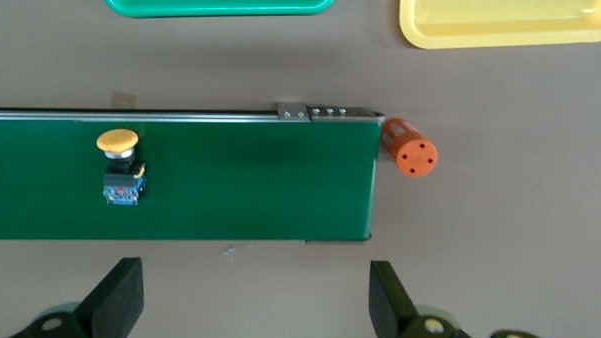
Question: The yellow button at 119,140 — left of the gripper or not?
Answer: yes

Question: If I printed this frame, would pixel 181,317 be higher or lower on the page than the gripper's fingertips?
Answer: lower

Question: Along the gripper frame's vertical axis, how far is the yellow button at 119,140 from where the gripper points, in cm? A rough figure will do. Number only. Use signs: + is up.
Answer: 2

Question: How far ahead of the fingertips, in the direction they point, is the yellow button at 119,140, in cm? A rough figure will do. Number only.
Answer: 24

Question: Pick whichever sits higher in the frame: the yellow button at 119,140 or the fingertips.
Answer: the yellow button at 119,140

